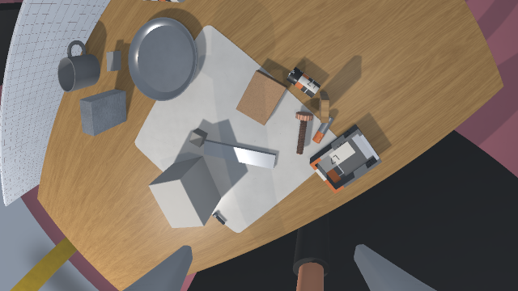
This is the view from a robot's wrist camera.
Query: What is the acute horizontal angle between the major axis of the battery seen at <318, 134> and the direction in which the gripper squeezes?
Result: ~66 degrees
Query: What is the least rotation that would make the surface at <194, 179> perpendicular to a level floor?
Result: ~0 degrees
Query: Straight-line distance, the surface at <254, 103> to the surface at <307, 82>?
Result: ~0.093 m
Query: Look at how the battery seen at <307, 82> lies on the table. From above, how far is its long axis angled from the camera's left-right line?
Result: ~33 degrees
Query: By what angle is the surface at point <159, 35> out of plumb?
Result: ~90 degrees
